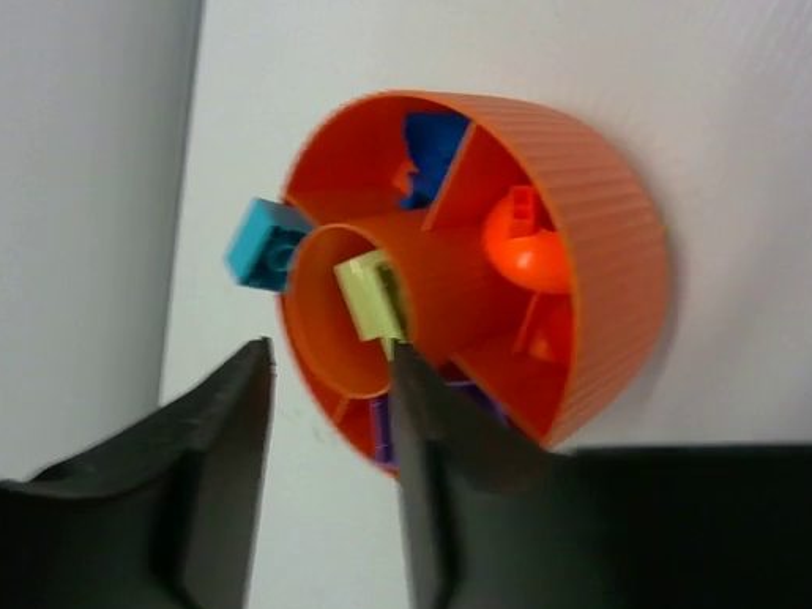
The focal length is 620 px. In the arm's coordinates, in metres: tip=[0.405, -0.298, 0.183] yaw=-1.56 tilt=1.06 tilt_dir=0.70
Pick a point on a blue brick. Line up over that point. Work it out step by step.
Blue brick: pixel (271, 232)
Where the gripper would land: (550, 302)
Offset right in the image ≈ -0.092 m
Offset up in the image ≈ 0.023 m
Image right, in the arm's axes = (cos(yaw), sin(yaw)) = (cos(-1.56), sin(-1.56)) = (0.011, -1.000)
Image up, in the arm's axes = (-sin(yaw), cos(yaw)) = (1.000, 0.011)
Move = offset right × image right + offset up × image up = -0.092 × (0.011, -1.000) + 0.023 × (1.000, 0.011) = (0.022, 0.092) m
Target = tip + move = (0.405, -0.298) + (0.022, 0.092) = (0.427, -0.206) m
Length of the move = √(0.022² + 0.092²) = 0.095 m
Lined up to begin with (within 0.02 m)? 0.095 ≥ 0.02, so no
